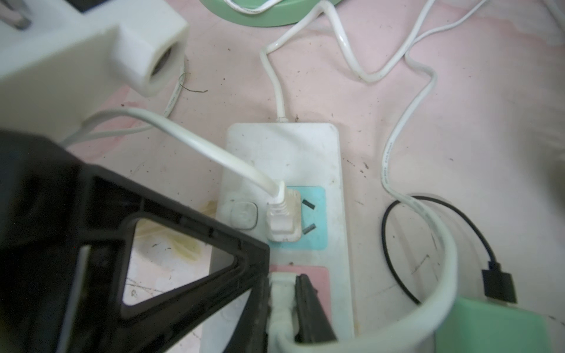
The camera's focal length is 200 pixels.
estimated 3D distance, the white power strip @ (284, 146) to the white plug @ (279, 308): 9.7 centimetres
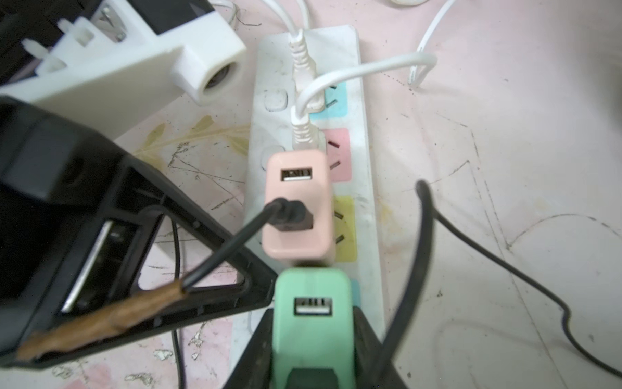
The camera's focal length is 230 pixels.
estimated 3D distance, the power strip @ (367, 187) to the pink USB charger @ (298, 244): 6.4 centimetres
